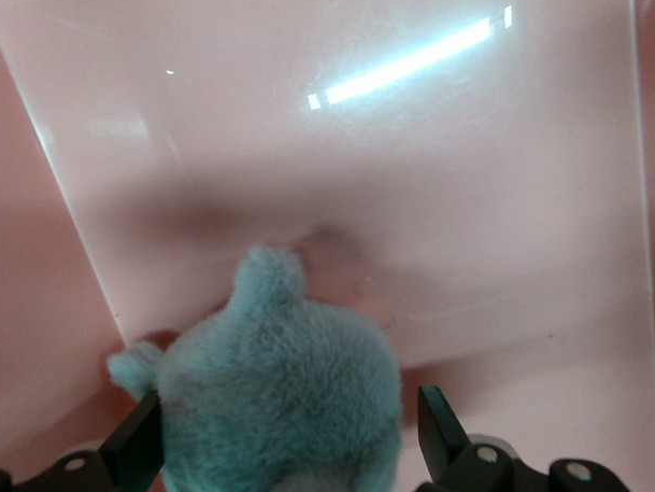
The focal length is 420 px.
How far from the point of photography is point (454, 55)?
14.2 centimetres

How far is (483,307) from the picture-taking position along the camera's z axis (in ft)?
0.55

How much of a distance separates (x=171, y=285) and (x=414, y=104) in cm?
11.9

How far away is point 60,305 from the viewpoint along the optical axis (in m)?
0.15

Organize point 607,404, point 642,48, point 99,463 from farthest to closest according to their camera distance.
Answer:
point 607,404 → point 642,48 → point 99,463

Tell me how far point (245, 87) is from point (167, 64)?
29mm

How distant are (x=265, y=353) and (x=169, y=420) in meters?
0.04

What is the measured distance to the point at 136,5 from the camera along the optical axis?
14.2 centimetres

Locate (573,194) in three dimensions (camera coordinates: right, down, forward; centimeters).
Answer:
(9.1, -1.9, 15.3)

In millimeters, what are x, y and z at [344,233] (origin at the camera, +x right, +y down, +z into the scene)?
(7, -5, 162)

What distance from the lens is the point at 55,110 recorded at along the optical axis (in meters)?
0.15

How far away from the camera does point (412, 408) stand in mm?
182

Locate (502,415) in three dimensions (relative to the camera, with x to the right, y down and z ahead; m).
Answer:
(0.076, 0.073, 0.181)

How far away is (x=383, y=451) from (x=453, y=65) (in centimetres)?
13.0

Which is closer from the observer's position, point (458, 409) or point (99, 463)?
point (99, 463)

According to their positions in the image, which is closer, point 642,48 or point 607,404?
point 642,48

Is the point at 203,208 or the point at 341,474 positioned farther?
the point at 203,208

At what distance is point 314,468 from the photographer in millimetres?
121

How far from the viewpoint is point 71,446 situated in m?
0.15

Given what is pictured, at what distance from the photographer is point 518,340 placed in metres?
0.17

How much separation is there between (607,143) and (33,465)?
22.2 cm

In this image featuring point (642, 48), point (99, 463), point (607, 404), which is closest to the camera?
point (99, 463)

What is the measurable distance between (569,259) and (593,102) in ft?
0.19
